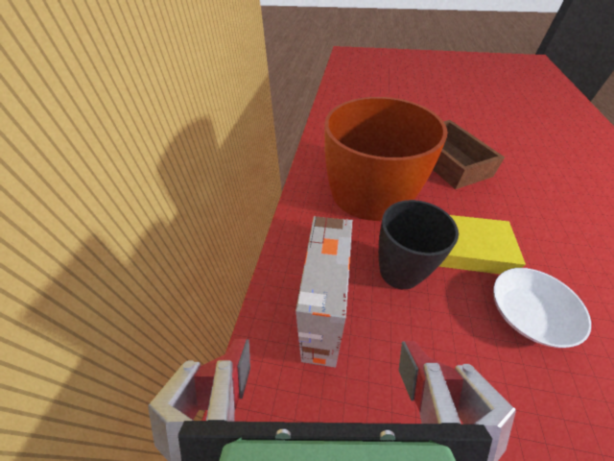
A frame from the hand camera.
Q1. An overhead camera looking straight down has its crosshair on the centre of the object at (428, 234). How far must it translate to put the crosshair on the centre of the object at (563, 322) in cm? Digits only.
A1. 14.7

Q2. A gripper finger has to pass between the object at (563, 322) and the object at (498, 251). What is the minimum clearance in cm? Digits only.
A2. 0.4

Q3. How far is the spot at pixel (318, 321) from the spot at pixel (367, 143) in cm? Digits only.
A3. 35.3

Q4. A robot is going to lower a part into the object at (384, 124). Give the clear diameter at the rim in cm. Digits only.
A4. 14.8

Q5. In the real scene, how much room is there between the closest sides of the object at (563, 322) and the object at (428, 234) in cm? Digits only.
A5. 6.8

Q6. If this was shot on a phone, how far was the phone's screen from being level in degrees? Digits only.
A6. 41

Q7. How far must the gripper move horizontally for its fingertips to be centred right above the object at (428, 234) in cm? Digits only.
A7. 18.7

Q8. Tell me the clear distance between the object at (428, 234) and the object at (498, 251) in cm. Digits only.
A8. 1.2

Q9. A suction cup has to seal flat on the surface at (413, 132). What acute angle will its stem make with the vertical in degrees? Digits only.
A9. 86

